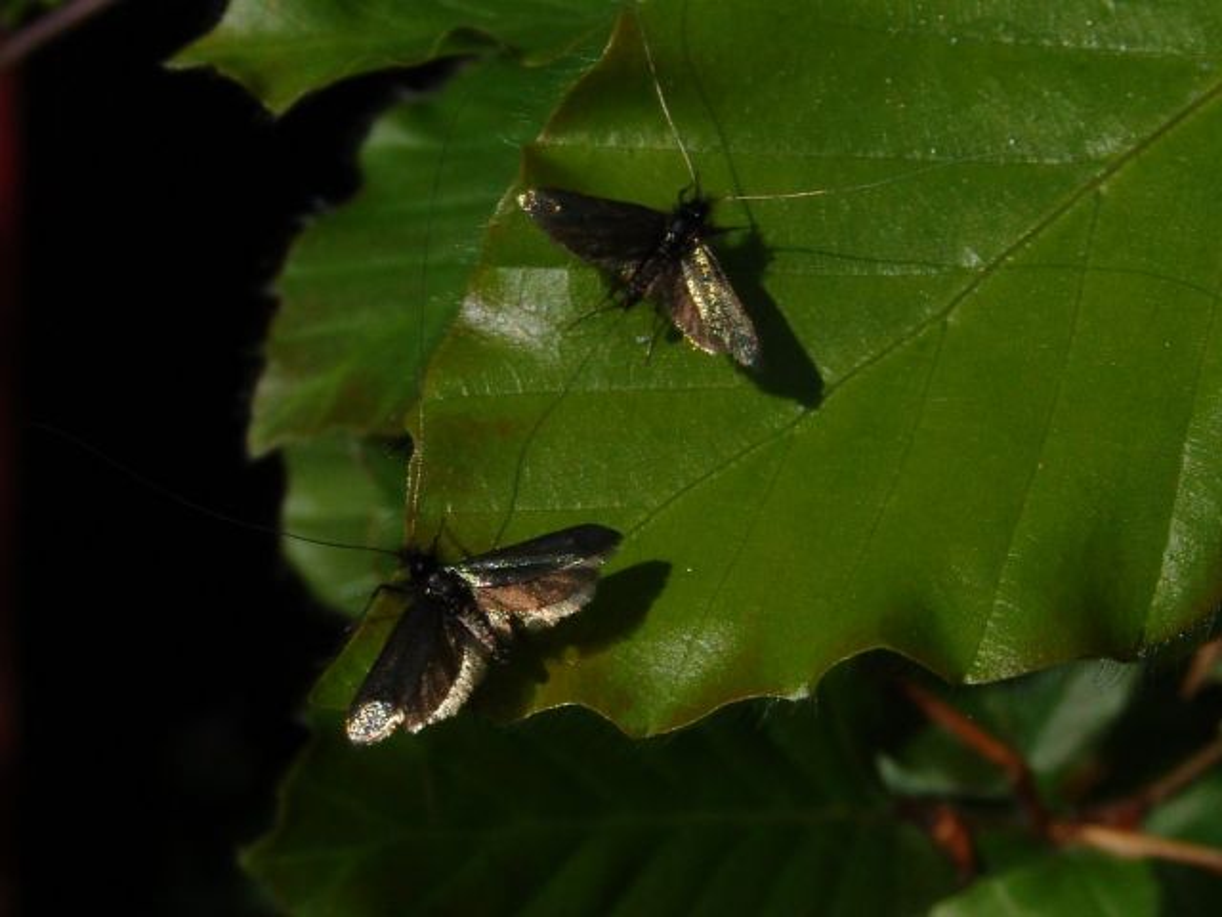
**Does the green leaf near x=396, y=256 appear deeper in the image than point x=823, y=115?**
Yes

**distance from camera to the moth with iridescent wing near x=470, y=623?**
3.1 in

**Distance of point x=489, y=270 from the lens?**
3.2 in

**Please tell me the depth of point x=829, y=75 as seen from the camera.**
3.2 in

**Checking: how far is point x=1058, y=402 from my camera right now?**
3.2 in

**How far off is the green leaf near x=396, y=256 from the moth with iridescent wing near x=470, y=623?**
1.1 in

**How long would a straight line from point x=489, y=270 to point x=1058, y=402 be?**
0.8 in

